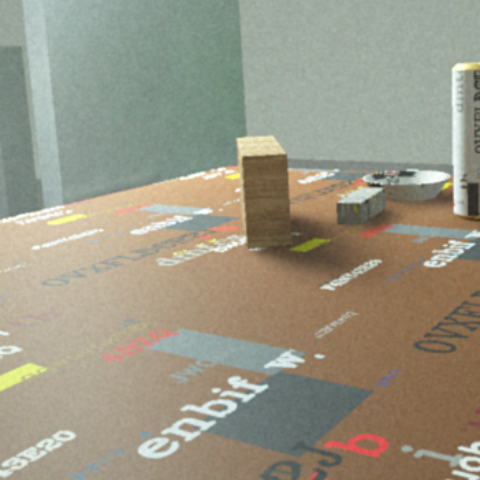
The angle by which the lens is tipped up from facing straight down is 77 degrees.
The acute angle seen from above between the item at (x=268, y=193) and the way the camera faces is 1 degree.
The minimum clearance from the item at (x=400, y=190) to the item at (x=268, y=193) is 9.6 centimetres.
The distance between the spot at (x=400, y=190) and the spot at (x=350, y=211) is 10.2 centimetres.
